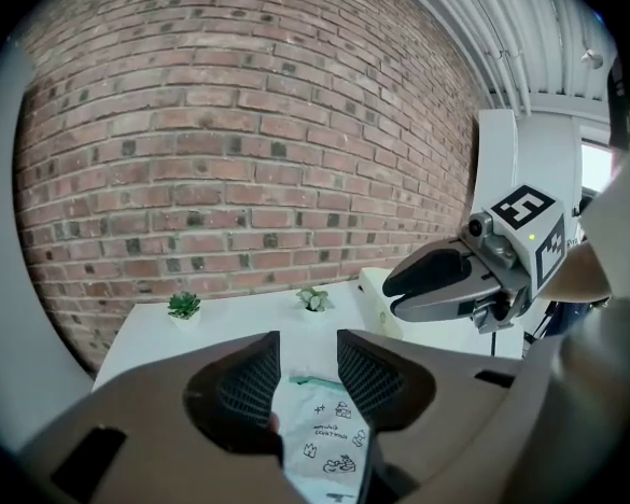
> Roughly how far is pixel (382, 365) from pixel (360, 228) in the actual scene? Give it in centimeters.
Around 53.3 cm
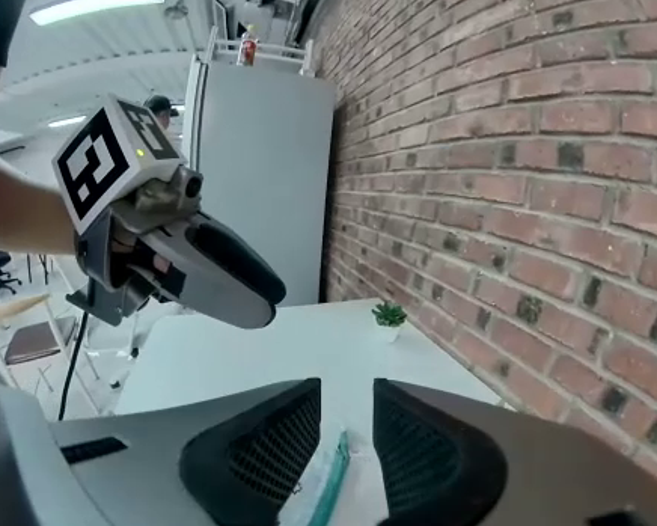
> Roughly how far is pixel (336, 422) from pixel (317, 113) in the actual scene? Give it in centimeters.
Around 97.0 cm
